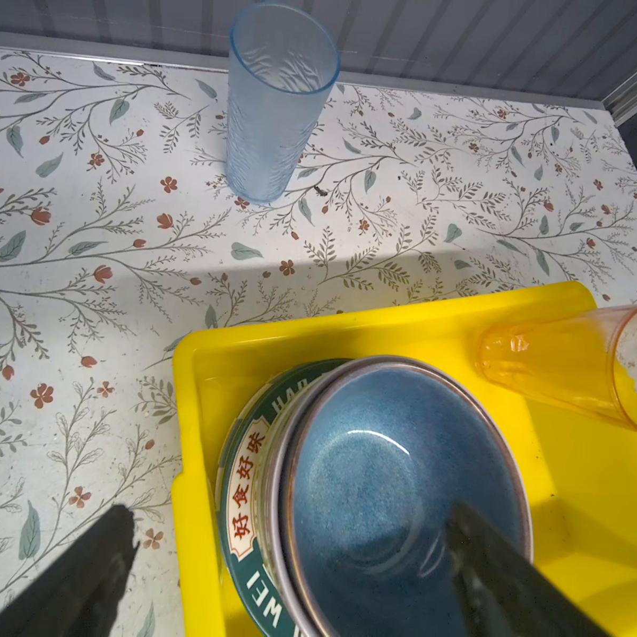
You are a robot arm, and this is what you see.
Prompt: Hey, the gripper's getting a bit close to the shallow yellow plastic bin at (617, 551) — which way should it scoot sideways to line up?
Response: right

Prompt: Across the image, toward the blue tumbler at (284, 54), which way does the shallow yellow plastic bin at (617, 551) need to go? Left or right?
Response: left

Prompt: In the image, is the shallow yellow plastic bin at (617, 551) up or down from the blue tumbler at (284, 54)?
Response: down

